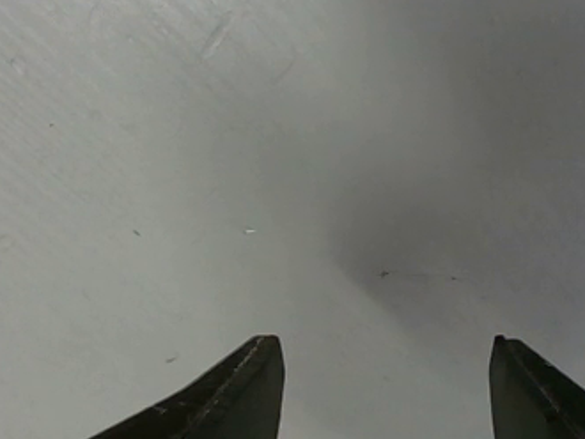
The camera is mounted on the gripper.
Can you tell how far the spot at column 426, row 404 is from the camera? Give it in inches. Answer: Looking through the camera, the spot at column 426, row 404 is about 7.8 in away.
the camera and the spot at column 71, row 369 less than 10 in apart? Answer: yep
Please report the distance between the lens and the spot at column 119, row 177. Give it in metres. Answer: The spot at column 119, row 177 sits 0.172 m from the camera.
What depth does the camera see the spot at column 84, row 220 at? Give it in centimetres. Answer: The estimated depth of the spot at column 84, row 220 from the camera is 18.0 cm.
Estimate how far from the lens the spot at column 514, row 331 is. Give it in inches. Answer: The camera is separated from the spot at column 514, row 331 by 7.1 in.
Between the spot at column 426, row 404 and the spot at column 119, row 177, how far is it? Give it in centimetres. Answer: The straight-line distance between the spot at column 119, row 177 and the spot at column 426, row 404 is 10.5 cm.
